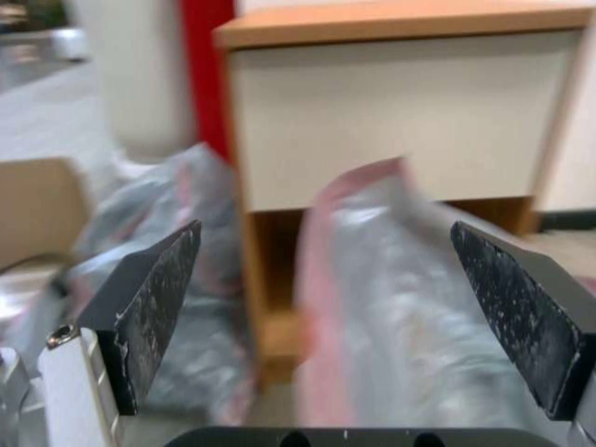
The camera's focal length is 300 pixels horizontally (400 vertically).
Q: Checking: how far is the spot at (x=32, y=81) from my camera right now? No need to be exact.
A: 241 cm
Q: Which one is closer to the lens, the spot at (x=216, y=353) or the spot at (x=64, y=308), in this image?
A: the spot at (x=216, y=353)
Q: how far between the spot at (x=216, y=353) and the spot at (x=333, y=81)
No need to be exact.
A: 30 cm
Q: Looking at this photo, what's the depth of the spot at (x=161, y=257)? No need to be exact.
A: 10 cm
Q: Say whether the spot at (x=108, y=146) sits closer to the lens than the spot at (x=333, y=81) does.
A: nope
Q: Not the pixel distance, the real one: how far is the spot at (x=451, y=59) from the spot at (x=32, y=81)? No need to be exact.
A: 318 cm
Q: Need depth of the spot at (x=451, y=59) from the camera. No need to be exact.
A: 32 cm
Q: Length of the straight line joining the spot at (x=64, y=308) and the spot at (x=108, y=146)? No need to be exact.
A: 86 cm
